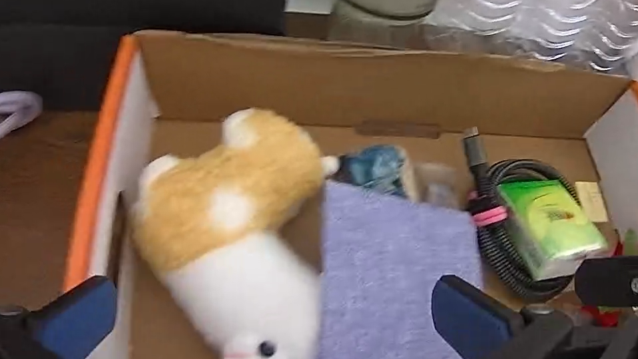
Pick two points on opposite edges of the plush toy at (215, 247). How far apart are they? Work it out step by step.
Physical size ≈ 7.4 cm
Opposite edges: (134, 238), (297, 256)
Size in pixels = √((297 - 134)² + (256 - 238)²) = 164 px
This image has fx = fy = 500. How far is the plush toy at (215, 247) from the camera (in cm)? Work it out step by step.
Distance from the camera = focal length × physical size / size in pixels = 500 × 7.4 / 164 = 22.6 cm
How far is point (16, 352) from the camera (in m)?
0.075
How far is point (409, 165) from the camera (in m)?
0.288
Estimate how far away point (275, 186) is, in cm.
22.7
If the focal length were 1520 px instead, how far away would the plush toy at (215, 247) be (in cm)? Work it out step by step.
Distance from the camera = focal length × physical size / size in pixels = 1520 × 7.4 / 164 = 68.6 cm
